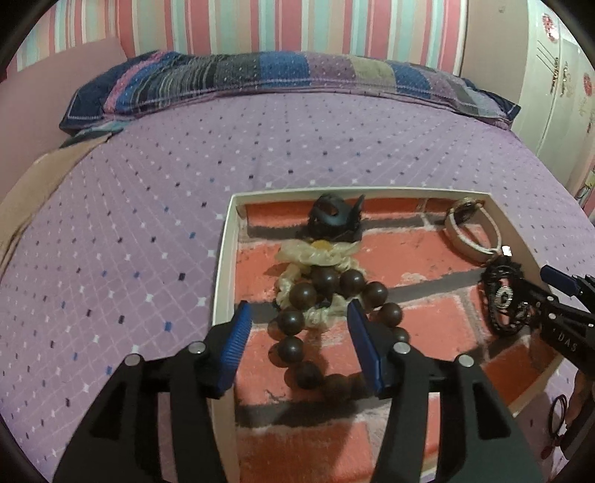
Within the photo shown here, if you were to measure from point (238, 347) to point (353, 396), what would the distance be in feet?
0.30

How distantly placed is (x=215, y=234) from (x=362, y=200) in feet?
0.48

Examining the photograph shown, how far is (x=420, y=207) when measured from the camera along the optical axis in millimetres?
238

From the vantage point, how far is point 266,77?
611 millimetres

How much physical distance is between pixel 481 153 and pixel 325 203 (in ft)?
1.73

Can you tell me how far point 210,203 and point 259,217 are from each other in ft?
0.24

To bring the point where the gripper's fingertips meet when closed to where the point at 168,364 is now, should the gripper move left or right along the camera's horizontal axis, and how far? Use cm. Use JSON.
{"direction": "left", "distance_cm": 4.9}

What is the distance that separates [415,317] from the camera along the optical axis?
0.531 feet

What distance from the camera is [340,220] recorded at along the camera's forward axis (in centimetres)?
18.7

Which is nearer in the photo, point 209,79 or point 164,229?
point 164,229

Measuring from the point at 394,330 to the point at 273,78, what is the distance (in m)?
0.79

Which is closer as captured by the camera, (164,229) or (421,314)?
(421,314)

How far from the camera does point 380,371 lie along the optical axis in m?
0.07

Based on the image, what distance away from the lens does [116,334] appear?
0.14 metres

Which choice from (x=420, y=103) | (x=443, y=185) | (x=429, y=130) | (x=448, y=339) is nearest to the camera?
(x=448, y=339)

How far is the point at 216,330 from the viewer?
0.09 m

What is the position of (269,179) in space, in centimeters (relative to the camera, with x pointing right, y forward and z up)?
(-3.6, 28.4, 8.2)

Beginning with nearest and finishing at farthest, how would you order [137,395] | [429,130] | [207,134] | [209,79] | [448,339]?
1. [137,395]
2. [448,339]
3. [207,134]
4. [429,130]
5. [209,79]

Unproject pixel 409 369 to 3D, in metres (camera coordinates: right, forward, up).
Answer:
(0.037, 0.062, -0.042)

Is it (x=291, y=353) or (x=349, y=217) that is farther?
(x=349, y=217)

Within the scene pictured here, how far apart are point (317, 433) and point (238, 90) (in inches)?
32.95

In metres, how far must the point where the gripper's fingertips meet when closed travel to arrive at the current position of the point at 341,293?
0.04

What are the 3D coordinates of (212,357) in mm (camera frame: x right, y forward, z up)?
(-32, 74, -42)

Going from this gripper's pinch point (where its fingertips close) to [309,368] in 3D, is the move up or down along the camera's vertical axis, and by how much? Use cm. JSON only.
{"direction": "down", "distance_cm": 4.1}

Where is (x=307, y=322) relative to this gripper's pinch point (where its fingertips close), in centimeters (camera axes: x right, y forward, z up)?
(0.7, 2.3, -2.0)

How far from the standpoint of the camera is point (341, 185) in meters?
0.27

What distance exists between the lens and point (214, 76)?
59.9 centimetres
